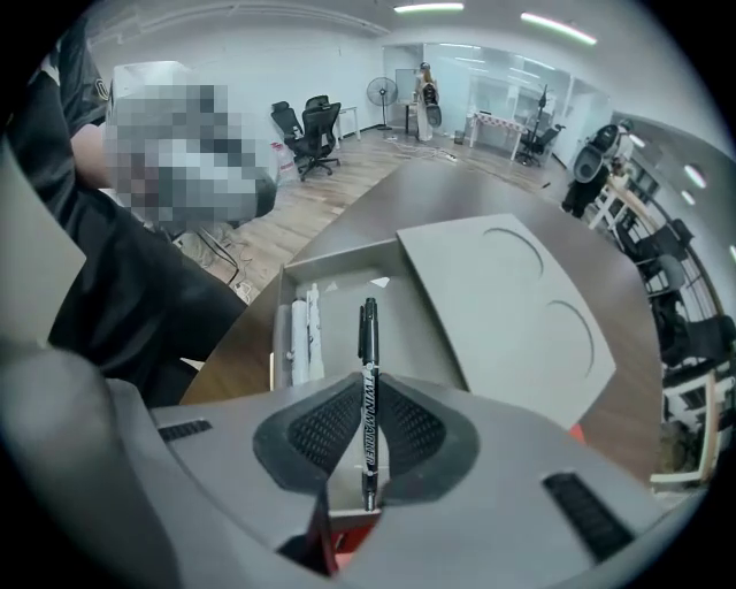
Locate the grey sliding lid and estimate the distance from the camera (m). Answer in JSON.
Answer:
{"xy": [513, 304], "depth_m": 0.128}

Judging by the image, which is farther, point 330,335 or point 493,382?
point 330,335

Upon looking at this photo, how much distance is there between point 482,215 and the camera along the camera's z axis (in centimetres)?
27.0

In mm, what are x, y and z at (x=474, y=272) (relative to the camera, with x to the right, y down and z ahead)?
(98, -19, 149)

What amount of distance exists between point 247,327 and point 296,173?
2.854 meters

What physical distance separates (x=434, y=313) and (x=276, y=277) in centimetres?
21.1

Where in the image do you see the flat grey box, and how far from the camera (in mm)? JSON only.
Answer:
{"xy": [419, 334], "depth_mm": 167}

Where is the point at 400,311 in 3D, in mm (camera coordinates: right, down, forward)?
(32, 20, 181)

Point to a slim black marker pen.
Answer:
(368, 334)

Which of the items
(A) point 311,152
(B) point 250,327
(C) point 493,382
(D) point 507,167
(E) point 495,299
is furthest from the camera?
(D) point 507,167

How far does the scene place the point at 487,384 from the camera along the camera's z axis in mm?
100

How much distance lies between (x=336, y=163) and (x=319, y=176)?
1.481 ft

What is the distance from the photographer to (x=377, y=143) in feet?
9.284

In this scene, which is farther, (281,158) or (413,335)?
(281,158)

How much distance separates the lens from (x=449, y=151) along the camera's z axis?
245.3 centimetres

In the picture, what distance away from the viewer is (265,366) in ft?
0.548

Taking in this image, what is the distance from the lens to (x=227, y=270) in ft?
4.613

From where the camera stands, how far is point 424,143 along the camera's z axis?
8.967 feet

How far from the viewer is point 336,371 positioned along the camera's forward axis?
156mm

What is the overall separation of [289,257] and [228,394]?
1.334 metres
